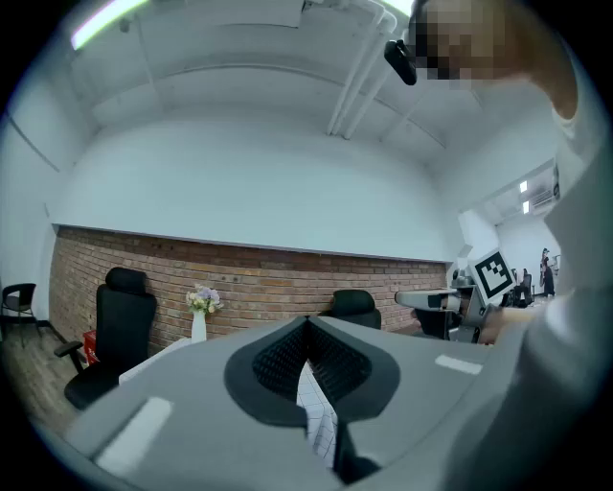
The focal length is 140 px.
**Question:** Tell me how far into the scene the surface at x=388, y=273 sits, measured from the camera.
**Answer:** 124.8 cm

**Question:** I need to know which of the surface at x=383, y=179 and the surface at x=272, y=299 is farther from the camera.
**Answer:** The surface at x=383, y=179

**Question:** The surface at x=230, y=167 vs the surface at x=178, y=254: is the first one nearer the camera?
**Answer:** No

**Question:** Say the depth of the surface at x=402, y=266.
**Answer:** 132.0 cm

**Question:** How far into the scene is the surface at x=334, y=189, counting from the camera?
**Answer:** 117.0 cm

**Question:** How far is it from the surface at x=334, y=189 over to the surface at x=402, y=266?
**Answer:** 103.0 cm

